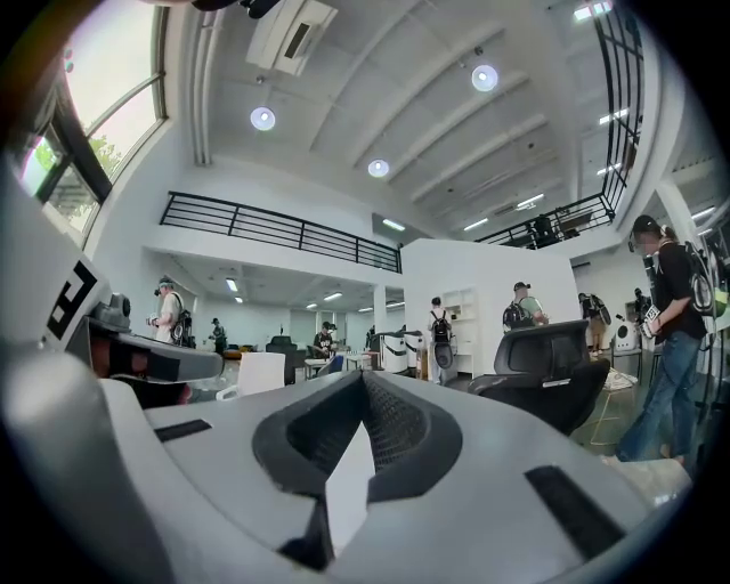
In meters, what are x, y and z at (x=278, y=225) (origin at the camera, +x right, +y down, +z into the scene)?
(-1.875, -1.370, 3.372)

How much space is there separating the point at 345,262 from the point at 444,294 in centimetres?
238.2

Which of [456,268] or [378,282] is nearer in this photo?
[456,268]

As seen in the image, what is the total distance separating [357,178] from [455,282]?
4134 mm

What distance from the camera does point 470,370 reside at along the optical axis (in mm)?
3057

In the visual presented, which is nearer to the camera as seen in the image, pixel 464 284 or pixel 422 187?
pixel 464 284

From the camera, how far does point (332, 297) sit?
5.538 meters

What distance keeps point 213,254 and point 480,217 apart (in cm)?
894.8

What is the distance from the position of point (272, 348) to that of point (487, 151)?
719.7 centimetres

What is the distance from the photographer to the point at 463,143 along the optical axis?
3.735 metres

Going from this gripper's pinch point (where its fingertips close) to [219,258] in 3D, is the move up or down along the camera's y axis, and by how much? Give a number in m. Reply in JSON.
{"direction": "up", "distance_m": 0.597}

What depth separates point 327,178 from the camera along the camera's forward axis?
13.806 ft

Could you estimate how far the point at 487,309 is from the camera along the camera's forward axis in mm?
2913

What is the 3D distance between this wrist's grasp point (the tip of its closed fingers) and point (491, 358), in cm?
372.4

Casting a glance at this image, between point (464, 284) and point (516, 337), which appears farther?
point (464, 284)

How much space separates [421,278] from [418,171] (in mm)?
3659

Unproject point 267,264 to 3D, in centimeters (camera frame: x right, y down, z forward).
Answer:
(-185.4, -46.8, 298.2)

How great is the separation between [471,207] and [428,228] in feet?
6.983

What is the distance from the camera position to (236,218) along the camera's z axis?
9.416ft

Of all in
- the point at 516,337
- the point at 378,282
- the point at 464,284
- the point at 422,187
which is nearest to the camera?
the point at 516,337

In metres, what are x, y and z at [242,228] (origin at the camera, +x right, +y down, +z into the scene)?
(-2.453, -1.195, 2.904)

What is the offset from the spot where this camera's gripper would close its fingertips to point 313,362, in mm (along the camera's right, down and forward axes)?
(-1039, 1397, 3082)

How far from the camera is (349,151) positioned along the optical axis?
13.490 feet

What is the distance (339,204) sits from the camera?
4.338 metres

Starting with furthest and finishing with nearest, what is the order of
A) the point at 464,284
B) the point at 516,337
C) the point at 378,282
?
the point at 378,282 → the point at 464,284 → the point at 516,337

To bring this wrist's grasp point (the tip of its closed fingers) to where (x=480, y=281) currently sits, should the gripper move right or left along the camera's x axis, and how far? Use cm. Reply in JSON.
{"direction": "right", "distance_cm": 230.4}

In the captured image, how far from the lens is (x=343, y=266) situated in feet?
12.887
